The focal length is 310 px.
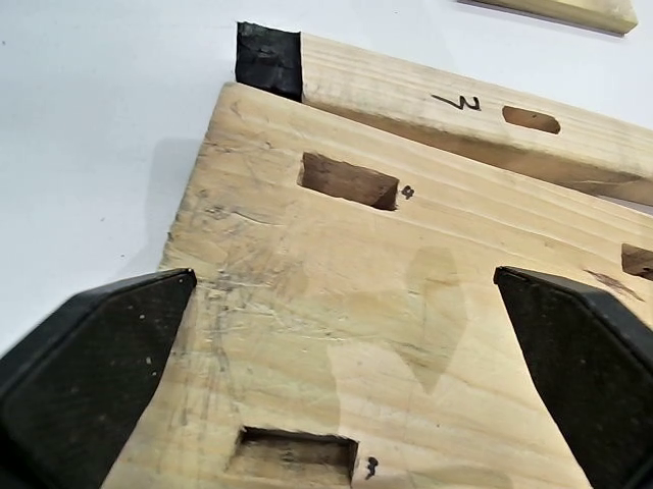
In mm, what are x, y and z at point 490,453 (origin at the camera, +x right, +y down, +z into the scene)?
(45, 58, 93)

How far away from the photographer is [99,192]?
0.118 meters

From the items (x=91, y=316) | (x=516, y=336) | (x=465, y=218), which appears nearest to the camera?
(x=91, y=316)

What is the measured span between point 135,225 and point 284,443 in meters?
0.094

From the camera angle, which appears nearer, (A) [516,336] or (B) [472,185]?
(A) [516,336]

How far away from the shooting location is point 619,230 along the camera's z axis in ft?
0.433

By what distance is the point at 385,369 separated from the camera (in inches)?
3.81

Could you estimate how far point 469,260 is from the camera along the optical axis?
0.372 feet

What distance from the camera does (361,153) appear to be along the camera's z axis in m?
0.116

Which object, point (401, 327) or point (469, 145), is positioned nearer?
point (401, 327)

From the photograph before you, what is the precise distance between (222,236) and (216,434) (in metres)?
0.059

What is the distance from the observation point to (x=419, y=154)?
120 millimetres

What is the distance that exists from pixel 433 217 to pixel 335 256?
0.142 ft

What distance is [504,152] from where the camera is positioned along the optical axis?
142mm

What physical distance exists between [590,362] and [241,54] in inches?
5.86

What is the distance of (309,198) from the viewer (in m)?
0.104

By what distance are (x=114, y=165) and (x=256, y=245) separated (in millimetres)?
71

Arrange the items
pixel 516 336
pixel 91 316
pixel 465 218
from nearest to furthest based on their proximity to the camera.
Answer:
pixel 91 316
pixel 516 336
pixel 465 218

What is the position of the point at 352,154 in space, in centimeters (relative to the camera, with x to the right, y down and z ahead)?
(0.5, -3.9, 11.5)

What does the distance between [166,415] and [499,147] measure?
0.520 feet

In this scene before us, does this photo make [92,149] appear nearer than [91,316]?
No

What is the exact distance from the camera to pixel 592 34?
211 millimetres

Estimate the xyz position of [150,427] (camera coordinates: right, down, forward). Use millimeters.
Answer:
(-46, 41, 75)
